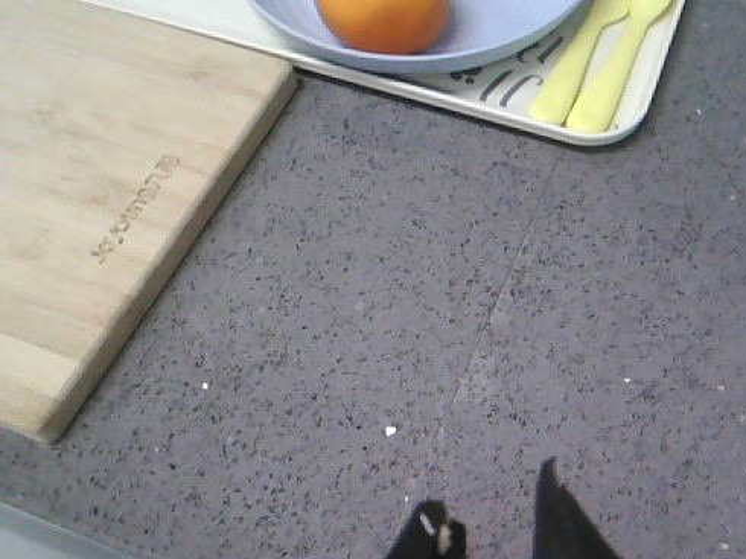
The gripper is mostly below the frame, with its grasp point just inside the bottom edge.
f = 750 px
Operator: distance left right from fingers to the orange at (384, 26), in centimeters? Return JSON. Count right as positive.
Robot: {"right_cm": -6}
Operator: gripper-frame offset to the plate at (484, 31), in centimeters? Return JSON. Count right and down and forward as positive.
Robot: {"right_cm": 0, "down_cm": -9, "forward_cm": 39}
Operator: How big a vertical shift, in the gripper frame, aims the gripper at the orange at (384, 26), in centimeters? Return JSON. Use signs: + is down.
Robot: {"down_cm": -9}
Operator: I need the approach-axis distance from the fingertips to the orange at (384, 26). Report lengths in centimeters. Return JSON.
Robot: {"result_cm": 33}
